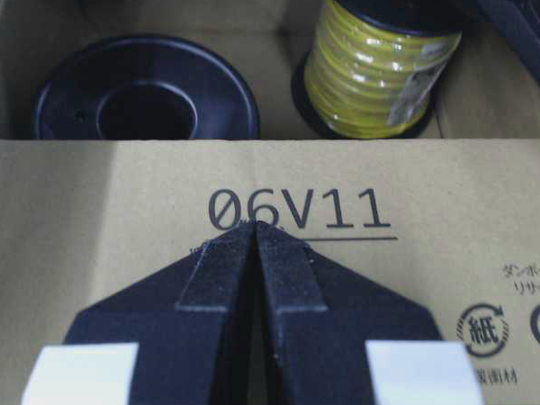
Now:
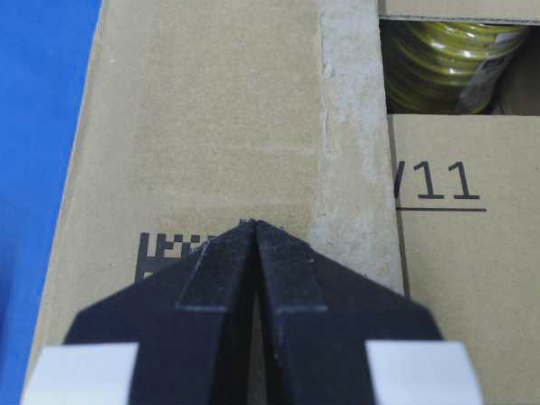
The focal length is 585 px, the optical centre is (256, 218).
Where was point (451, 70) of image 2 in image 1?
[380, 83]
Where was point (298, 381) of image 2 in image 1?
on the gripper
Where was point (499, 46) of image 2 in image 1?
[426, 57]
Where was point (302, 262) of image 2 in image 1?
on the gripper
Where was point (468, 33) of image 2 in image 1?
[395, 45]
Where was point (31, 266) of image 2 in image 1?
out of view
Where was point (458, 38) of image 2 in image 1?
[385, 50]
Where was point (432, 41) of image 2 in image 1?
[359, 54]
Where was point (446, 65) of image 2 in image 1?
[375, 77]
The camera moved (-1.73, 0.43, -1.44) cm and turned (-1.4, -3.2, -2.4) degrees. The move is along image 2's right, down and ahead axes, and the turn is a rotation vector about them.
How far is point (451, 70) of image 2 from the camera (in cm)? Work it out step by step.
Match in image 1: (380, 83)
Lens distortion: small
Without the rotation = (380, 83) rotated by (1.4, 3.2, 2.4) degrees = (421, 72)
Disparity in x = 421 − 451 = -30 px
Pixels from centre = 421 − 256 = 165 px
Depth = (focal length × move right − pixels from centre × move ahead) / disparity = (585 × (-1.73) − 165 × (-1.44)) / (-30) = (-1012.05 − (-237.6)) / (-30) = -774.45 / (-30) = 25.8 cm
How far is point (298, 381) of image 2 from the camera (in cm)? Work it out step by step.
Match in image 1: it moves with the camera, so can't triangulate
Depth ≈ 8.0 cm
